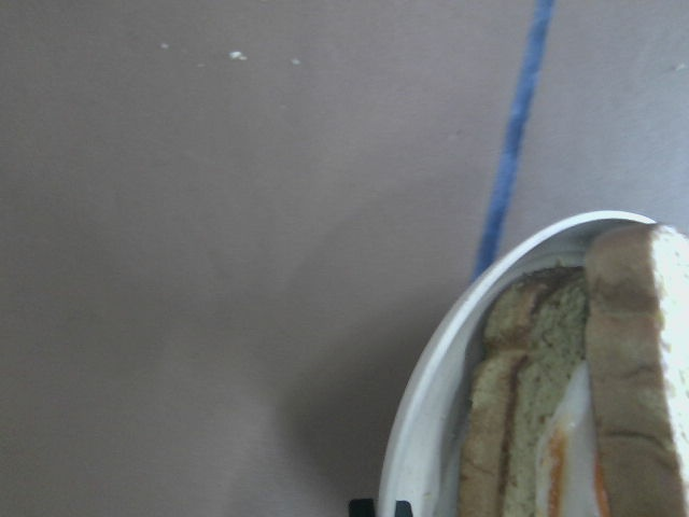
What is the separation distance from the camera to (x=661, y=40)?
294 millimetres

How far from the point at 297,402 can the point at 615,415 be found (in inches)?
4.80

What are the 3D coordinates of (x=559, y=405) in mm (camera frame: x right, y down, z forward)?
(65, 44, 153)

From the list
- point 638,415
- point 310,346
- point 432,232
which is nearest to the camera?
point 638,415

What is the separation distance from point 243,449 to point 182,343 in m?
0.052

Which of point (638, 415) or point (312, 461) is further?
point (312, 461)

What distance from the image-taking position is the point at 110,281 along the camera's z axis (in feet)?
0.605

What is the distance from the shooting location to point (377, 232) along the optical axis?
0.226 m

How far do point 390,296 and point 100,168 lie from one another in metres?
0.129

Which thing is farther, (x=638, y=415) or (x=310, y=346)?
(x=310, y=346)

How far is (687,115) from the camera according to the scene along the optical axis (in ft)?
0.999

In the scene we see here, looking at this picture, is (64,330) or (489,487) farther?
(64,330)

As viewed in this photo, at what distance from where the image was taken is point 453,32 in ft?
0.783

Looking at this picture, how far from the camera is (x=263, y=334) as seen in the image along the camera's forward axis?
20.7 cm

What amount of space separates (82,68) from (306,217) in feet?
0.324

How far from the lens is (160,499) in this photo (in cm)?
19.4

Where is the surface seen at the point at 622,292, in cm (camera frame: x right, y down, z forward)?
(8.1, 0.9, 14.5)

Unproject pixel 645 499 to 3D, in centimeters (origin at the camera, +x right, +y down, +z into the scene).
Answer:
(8.0, 6.3, 13.2)

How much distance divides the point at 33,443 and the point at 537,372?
0.570 ft

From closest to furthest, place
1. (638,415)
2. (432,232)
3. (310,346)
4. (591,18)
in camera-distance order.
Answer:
(638,415) < (310,346) < (432,232) < (591,18)

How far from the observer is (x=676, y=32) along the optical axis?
299 millimetres

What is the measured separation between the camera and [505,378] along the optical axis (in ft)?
0.524

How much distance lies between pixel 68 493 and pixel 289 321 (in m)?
0.102
